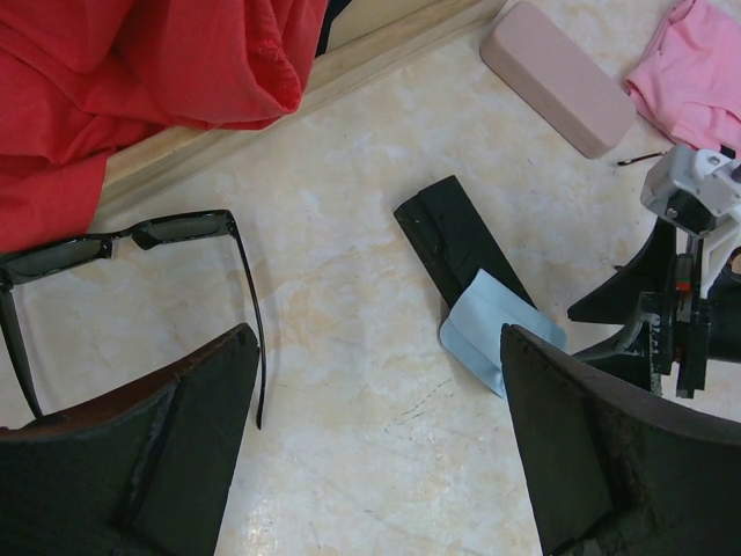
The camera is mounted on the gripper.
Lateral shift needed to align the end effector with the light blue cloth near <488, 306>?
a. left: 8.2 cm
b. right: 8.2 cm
b
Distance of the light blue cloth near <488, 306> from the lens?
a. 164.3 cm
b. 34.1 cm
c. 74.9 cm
b
